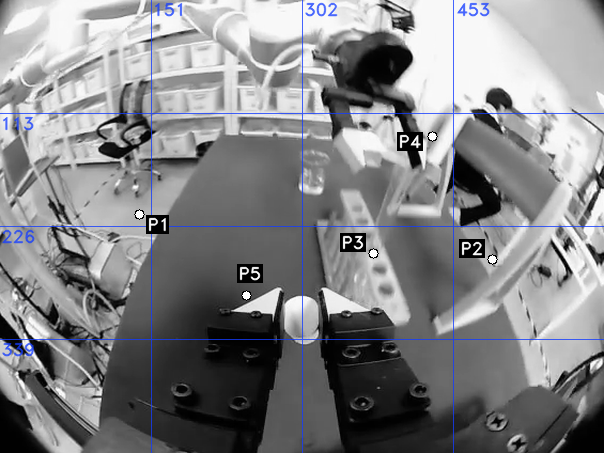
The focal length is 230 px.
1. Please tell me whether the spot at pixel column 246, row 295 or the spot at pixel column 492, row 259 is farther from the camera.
The spot at pixel column 492, row 259.
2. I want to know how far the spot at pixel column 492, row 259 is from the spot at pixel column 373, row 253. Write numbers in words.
One hundred ninety-seven centimetres.
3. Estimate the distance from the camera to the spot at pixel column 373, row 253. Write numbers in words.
Twenty-nine centimetres.
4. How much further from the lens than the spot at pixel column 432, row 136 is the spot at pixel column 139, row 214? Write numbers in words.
One hundred nine centimetres.
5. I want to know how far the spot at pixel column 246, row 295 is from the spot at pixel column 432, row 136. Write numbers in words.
Forty-four centimetres.
